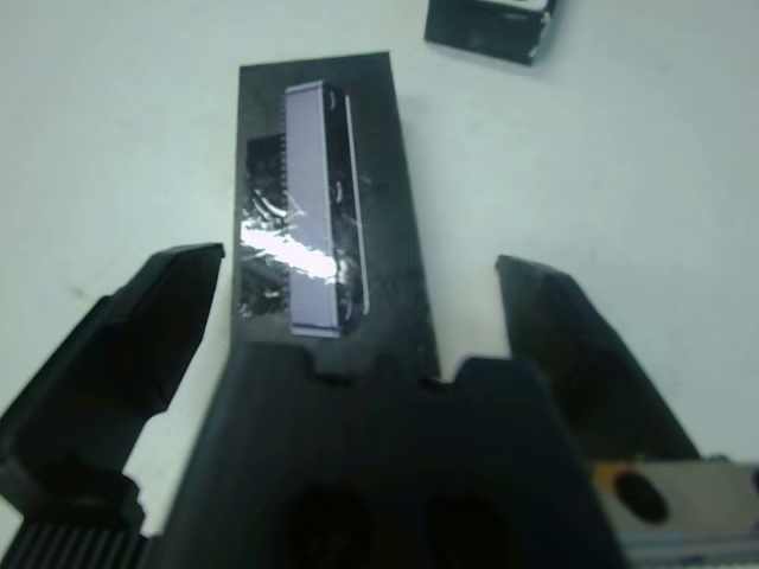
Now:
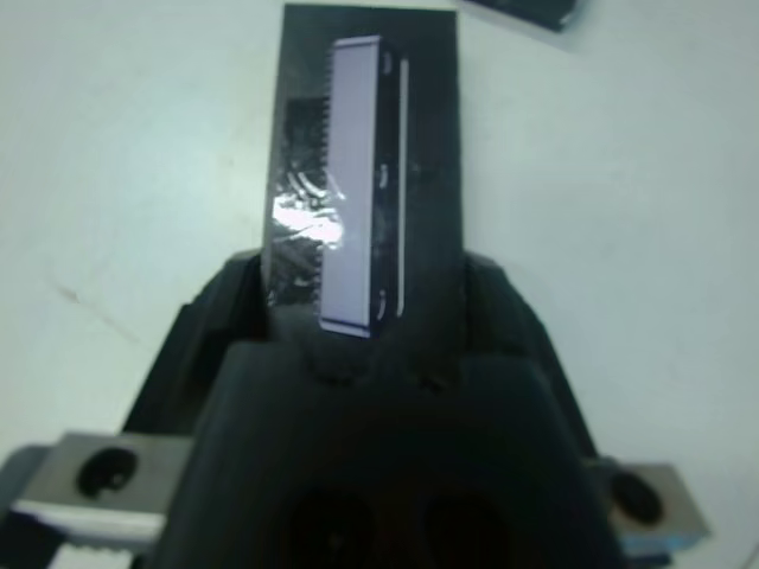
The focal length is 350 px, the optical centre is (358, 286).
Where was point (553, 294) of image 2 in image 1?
hidden
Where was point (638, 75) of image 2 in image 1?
[612, 95]
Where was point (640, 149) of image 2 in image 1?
[618, 160]
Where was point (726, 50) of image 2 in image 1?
[706, 68]
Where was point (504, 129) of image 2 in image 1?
[478, 148]
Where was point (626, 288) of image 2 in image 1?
[613, 292]
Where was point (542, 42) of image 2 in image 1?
[514, 74]
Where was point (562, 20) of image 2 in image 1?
[531, 53]
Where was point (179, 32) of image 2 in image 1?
[197, 83]
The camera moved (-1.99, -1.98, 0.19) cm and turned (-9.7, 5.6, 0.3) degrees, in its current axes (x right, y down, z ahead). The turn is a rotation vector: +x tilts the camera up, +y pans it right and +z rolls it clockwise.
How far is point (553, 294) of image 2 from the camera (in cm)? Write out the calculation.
In image 1: hidden, so can't triangulate
Estimated depth ≈ 12.1 cm
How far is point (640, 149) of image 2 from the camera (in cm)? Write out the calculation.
In image 1: (618, 160)
Lens distortion: small
Corrected for the turn = (618, 160) rotated by (9.7, -5.6, -0.3) degrees = (585, 98)
Shift in x = 585 - 640 = -55 px
Pixels from centre = 585 - 358 = 227 px
Depth = (focal length × move right - pixels from centre × move ahead) / shift = (350 × (-1.99) - 227 × 0.19) / (-55) = (-696.5 - 43.13) / (-55) = -739.63 / (-55) = 13.4 cm
